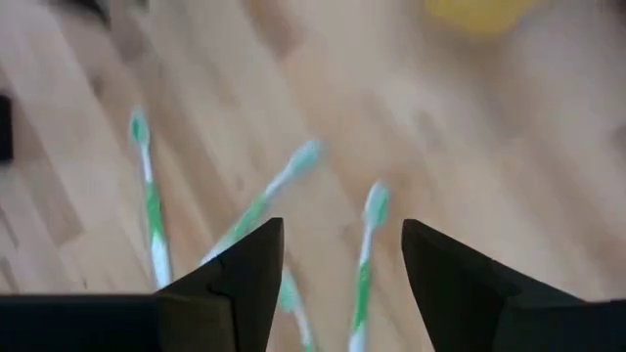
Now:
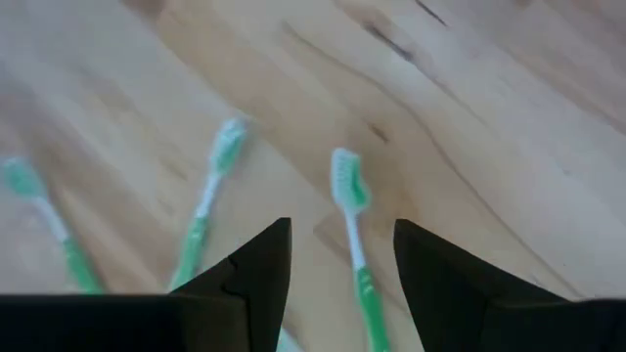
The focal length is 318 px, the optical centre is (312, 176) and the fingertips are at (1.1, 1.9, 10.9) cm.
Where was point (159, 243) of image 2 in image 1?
[224, 208]
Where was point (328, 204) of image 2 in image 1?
[354, 215]
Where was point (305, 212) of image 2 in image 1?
[337, 217]
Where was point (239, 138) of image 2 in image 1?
[311, 157]
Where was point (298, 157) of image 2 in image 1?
[346, 181]
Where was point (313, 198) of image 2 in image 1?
[345, 209]
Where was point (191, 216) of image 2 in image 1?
[254, 197]
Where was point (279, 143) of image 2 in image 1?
[337, 168]
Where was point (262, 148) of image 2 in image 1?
[323, 168]
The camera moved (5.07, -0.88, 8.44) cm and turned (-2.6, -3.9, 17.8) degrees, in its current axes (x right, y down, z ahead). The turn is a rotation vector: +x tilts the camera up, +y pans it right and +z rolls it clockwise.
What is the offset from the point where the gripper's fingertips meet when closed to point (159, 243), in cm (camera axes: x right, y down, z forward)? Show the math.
Same point in image 1: (224, 208)
Lens distortion: small
With the camera's turn undone = (224, 208) rotated by (2.6, 3.9, -17.8) degrees = (258, 215)
Parallax in x = 258 − 159 = 99 px
Pixels from centre = 258 − 312 = -54 px
Depth = (focal length × move right − pixels from centre × move ahead) ÷ parallax = (318 × 5.07 − (-54) × 8.44) ÷ 99 = (1612.26 − (-455.76)) ÷ 99 = 2068.02 ÷ 99 = 20.9 cm
Right of the camera = (x − centre x) × depth ÷ focal length = (159 − 312) × 20.9 ÷ 318 = -10.1 cm
Down from the camera = (y − centre y) × depth ÷ focal length = (243 − 176) × 20.9 ÷ 318 = 4.4 cm
Offset = (right, down, depth) − fingertips = (-10.1, 4.4, 20.9) − (1.1, 1.9, 10.9) = (-11.2, 2.5, 10.0) cm
Would the fingertips close on that exact spot? no
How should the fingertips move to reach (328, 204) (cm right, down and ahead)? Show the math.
Same point in image 1: (354, 215)
Lens distortion: small
With the camera's turn undone = (354, 215) rotated by (2.6, 3.9, -17.8) degrees = (384, 183)
Parallax in x = 384 − 328 = 56 px
Pixels from centre = 384 − 312 = 72 px
Depth = (focal length × move right − pixels from centre × move ahead) ÷ parallax = (318 × 5.07 − 72 × 8.44) ÷ 56 = (1612.26 − 607.68) ÷ 56 = 1004.58 ÷ 56 = 17.9 cm
Right of the camera = (x − centre x) × depth ÷ focal length = (328 − 312) × 17.9 ÷ 318 = 0.9 cm
Down from the camera = (y − centre y) × depth ÷ focal length = (204 − 176) × 17.9 ÷ 318 = 1.6 cm
Offset = (right, down, depth) − fingertips = (0.9, 1.6, 17.9) − (1.1, 1.9, 10.9) = (-0.2, -0.3, 7.0) cm
Would the fingertips close on that exact spot? no
